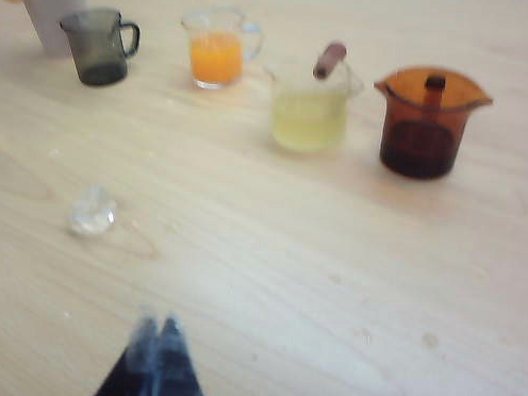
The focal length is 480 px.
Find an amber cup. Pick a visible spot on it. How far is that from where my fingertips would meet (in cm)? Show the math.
Where the fingertips would meet: at (161, 327), depth ≈ 9.6 cm
Amber cup: at (424, 122), depth ≈ 31.2 cm
Forward = object depth − fingertip depth = 31.2 − 9.6 = 21.6 cm
Right of the fingertips ≈ 14.9 cm
Down from the fingertips ≈ -4.7 cm
Total distance = √(forward² + right² + down²) = √(21.6² + 14.9² + (-4.7)²) = 26.7 cm
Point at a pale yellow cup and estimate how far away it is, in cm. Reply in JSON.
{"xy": [307, 108], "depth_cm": 36.1}
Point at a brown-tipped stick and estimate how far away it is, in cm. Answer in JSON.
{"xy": [328, 61], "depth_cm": 39.7}
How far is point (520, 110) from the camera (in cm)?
40.0
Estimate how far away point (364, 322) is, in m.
0.256
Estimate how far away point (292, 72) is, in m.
0.401
